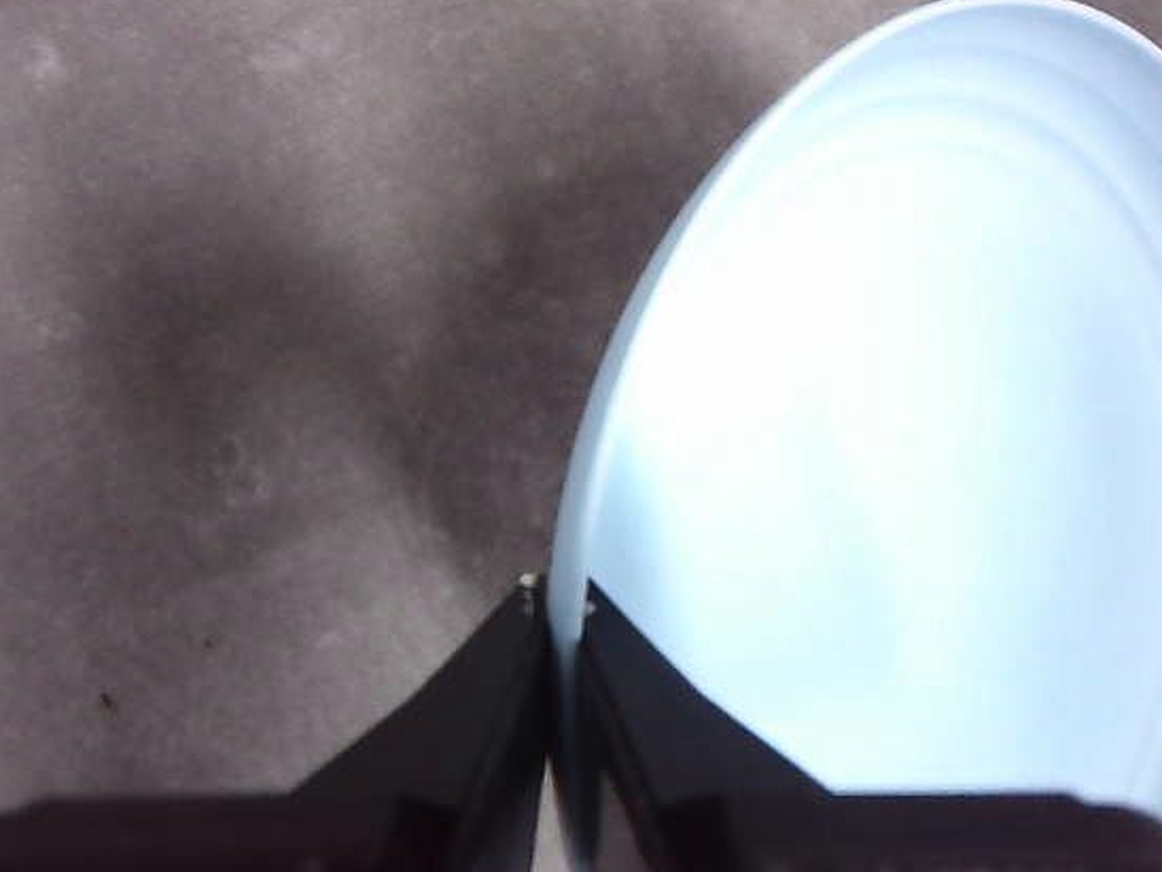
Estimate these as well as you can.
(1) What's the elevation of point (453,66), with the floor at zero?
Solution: 0.0 inches
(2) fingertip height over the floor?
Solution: 6.4 inches
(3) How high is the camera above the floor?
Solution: 11.6 inches
